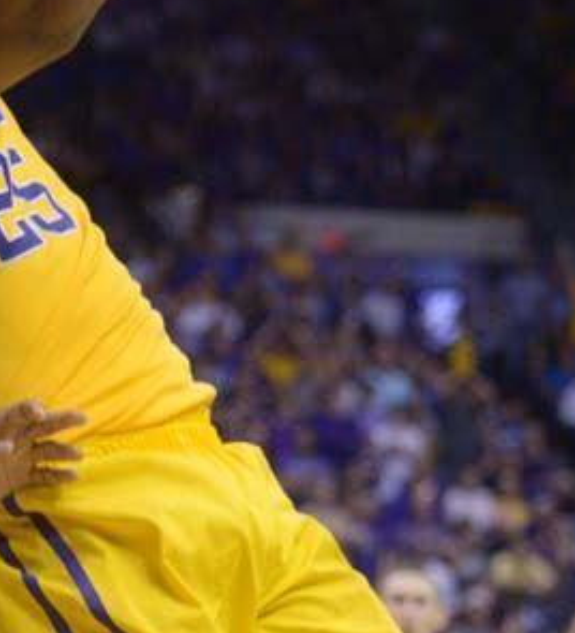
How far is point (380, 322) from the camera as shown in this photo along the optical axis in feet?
61.7

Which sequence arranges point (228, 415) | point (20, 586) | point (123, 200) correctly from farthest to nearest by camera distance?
1. point (123, 200)
2. point (228, 415)
3. point (20, 586)

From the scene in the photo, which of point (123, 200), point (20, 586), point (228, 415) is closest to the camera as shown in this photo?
point (20, 586)

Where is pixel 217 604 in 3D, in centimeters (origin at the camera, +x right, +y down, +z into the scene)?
(-10, 41, 376)

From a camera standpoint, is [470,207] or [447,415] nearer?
[447,415]

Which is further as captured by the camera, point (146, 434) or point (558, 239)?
point (558, 239)

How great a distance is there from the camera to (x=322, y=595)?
3897mm

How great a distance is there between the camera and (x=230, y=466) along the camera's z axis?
3951 millimetres

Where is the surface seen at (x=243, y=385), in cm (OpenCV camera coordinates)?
(-29, 45, 1709)

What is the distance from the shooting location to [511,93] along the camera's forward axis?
22700mm

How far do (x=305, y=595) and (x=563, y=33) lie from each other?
1956 cm

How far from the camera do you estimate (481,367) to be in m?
19.1

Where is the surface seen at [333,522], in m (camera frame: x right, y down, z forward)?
(0.27, 1.19, 15.17)

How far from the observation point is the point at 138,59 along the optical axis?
21.6m

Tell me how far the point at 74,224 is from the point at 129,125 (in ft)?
55.2

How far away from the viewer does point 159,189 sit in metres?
20.1

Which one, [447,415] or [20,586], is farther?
[447,415]

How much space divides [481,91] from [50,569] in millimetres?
19003

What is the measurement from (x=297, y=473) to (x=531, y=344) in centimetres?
368

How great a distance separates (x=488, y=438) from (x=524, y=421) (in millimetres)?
770

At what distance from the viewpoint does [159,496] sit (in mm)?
3791

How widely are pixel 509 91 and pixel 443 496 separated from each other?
6.69 meters

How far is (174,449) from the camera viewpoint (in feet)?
12.8
